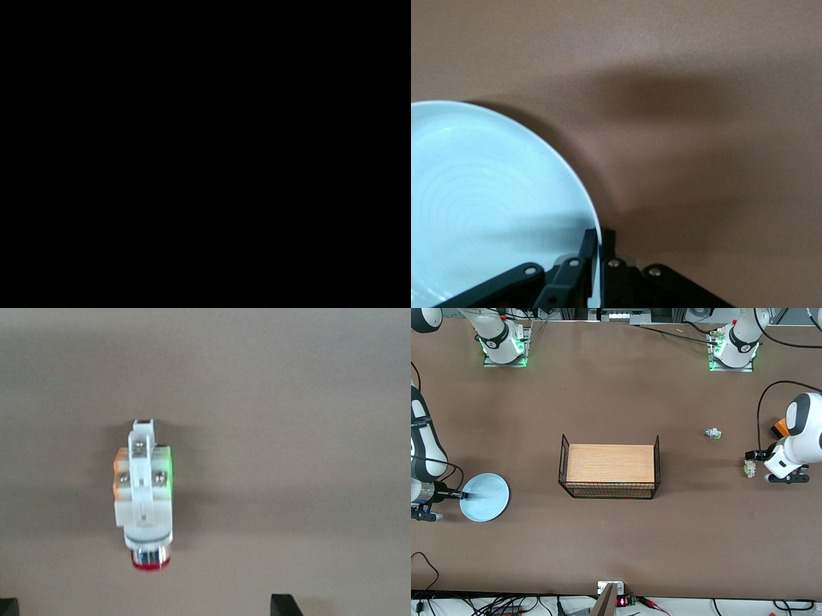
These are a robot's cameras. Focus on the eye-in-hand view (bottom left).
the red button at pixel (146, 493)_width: 30 millimeters.
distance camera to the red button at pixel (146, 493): 221 millimeters.
